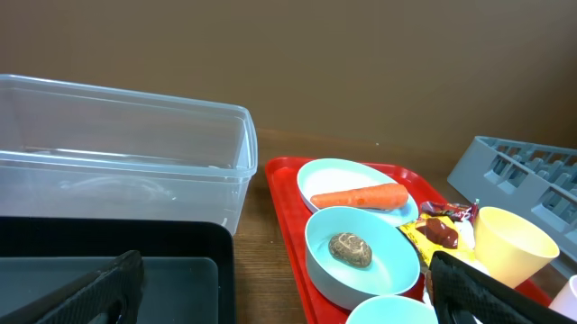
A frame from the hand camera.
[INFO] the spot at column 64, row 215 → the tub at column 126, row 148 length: 16.4 centimetres
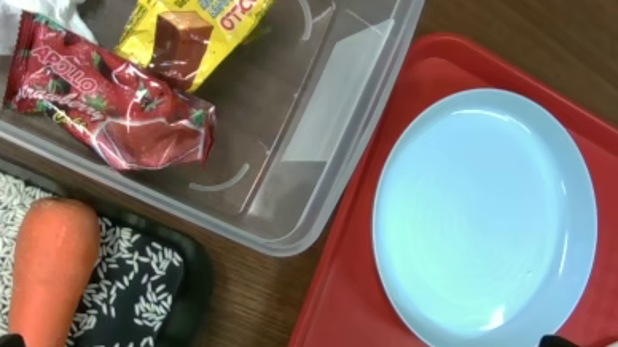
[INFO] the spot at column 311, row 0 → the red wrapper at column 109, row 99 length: 14.8 centimetres
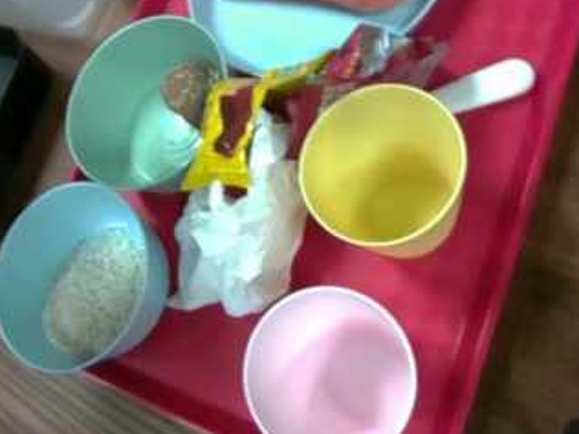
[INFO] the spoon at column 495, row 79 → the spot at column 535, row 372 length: 16.0 centimetres
